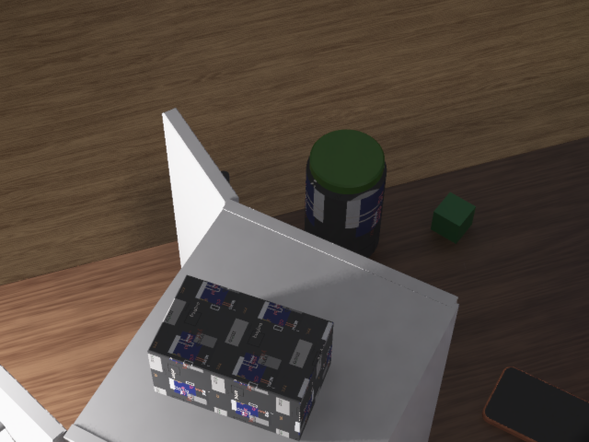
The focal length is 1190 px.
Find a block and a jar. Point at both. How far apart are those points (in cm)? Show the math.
Block: pixel (453, 217), depth ≈ 132.3 cm
Jar: pixel (346, 191), depth ≈ 121.2 cm
Gap in the image plane ≈ 12.7 cm
Depth gap = 132.3 - 121.2 = 11.1 cm
Straight-line distance = √(gap in the image plane² + depth gap²) = √(12.7² + 11.1²) = 16.9 cm
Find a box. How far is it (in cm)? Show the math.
Position in the image: (241, 356)
Edges: (159, 327), (321, 383)
Apparent span = √((321 - 159)² + (383 - 327)²) = 171 px
Real span ≈ 12.9 cm
Distance = focal length × real span / apparent span = 1190 × 12.9 / 171 = 89.8 cm
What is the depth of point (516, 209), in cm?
137.3
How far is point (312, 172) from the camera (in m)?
1.227
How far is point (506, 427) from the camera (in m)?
1.202
